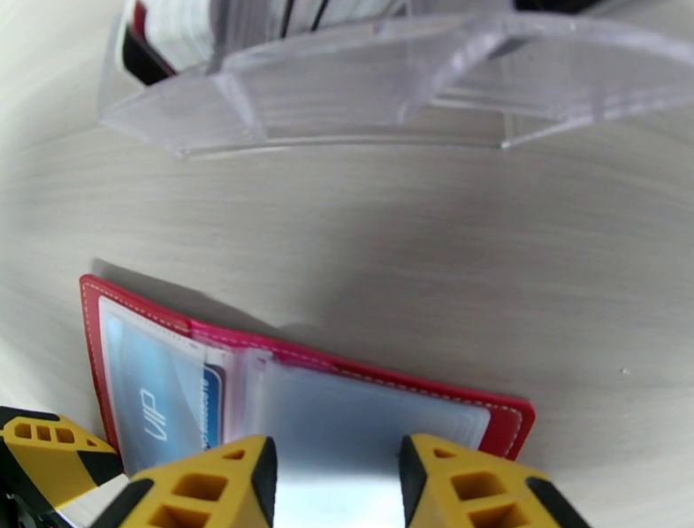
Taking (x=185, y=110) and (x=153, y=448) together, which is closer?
(x=185, y=110)

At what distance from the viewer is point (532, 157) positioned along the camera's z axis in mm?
77

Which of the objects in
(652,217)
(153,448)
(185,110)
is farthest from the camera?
(153,448)

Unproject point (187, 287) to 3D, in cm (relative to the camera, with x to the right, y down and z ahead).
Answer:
(-4.9, 0.7, 10.7)

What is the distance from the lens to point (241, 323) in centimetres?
10.4

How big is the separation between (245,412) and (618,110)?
0.13 meters

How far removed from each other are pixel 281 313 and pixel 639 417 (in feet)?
0.38

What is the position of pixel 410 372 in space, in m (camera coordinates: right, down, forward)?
(0.017, 0.028, 0.093)

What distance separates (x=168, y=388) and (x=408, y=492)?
79mm

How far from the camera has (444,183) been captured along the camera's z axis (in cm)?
8.4

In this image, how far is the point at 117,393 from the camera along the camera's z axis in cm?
11.4

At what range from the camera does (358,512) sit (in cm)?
9.7

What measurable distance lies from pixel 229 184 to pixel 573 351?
0.10 m

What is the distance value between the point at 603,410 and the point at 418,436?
57 mm

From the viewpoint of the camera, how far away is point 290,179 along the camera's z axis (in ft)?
0.31

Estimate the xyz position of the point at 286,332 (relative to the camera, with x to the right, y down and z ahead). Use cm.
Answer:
(-1.6, 1.9, 10.0)

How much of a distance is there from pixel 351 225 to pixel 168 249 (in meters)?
0.06

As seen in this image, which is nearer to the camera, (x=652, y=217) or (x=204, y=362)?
(x=652, y=217)

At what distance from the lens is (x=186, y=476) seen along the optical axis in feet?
0.21

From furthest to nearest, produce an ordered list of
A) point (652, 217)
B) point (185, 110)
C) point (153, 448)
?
point (153, 448) > point (185, 110) > point (652, 217)

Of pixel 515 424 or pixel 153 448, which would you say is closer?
pixel 515 424

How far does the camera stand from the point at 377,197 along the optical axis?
88mm

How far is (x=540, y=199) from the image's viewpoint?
79 millimetres
